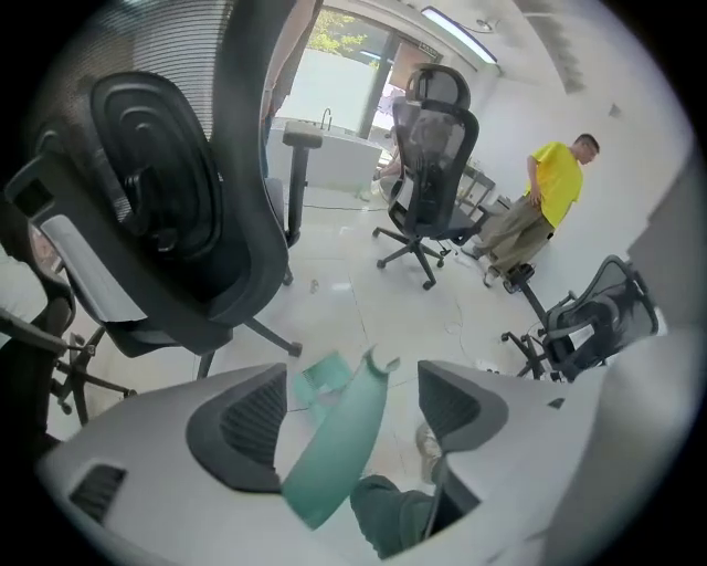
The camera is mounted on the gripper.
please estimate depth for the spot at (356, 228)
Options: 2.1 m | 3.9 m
2.1 m

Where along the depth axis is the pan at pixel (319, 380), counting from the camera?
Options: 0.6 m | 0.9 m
0.9 m

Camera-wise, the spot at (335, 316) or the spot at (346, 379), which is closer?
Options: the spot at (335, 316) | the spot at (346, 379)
the spot at (346, 379)

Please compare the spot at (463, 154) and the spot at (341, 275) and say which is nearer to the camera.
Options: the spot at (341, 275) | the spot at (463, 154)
the spot at (463, 154)

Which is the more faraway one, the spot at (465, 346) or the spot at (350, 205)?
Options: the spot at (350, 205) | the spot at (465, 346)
the spot at (350, 205)

